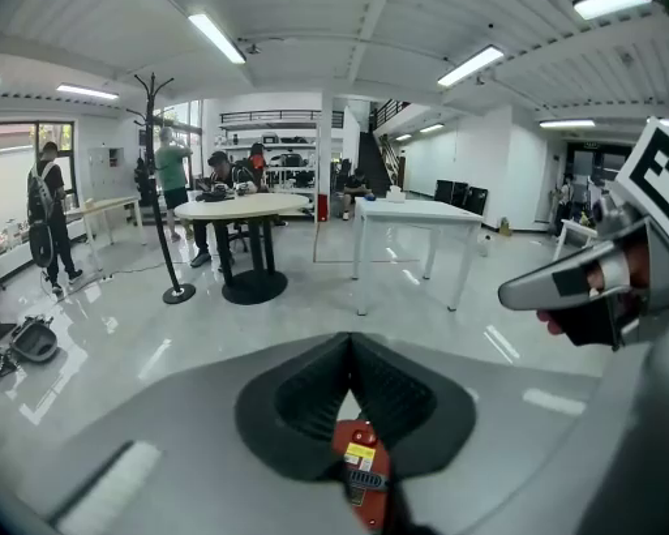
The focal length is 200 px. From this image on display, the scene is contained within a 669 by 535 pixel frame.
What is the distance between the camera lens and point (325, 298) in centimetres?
149.9

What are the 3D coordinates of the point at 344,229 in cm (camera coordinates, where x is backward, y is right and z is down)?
(-308.0, 16.2, -61.0)

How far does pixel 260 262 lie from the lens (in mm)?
1325

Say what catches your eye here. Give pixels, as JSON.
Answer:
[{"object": "red vacuum cleaner", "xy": [360, 469]}]

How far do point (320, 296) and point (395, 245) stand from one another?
4.624 ft

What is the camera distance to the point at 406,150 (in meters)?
6.01

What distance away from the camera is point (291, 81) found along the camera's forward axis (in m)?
2.56

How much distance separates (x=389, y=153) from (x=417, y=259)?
14.825 feet

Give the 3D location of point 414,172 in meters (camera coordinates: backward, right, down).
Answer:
(-5.795, 2.652, -3.140)

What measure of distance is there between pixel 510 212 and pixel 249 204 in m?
4.61

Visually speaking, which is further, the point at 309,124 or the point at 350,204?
the point at 350,204

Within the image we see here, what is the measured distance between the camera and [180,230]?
2901 mm

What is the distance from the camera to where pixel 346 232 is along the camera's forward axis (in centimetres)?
289.0

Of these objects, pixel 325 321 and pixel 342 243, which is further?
pixel 342 243

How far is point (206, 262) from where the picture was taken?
6.317 feet

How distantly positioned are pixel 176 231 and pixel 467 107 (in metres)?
6.03

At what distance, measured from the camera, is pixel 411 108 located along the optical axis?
3.67 m

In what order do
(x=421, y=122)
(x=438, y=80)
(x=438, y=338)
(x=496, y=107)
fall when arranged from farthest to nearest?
(x=421, y=122)
(x=496, y=107)
(x=438, y=80)
(x=438, y=338)
